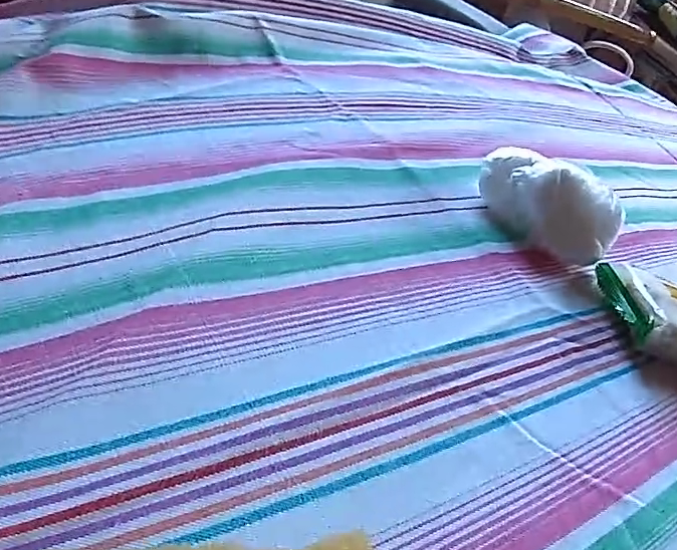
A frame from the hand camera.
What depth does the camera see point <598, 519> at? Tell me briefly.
The distance between the lens and point <598, 519> is 16.3 centimeters.
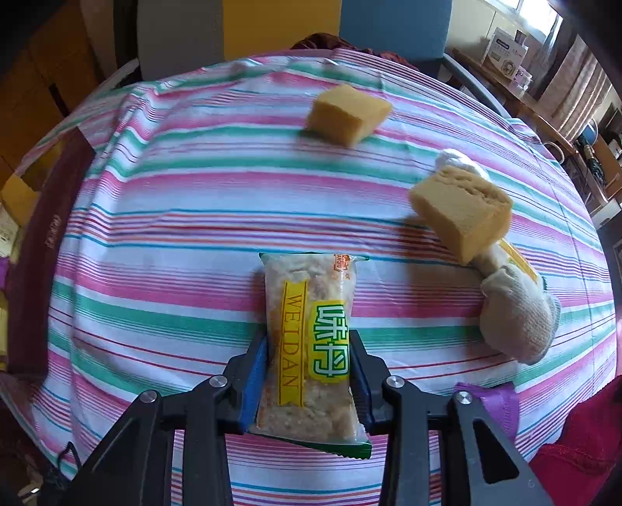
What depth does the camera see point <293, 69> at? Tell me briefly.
The distance between the lens and point <293, 69> is 22.3 centimeters.
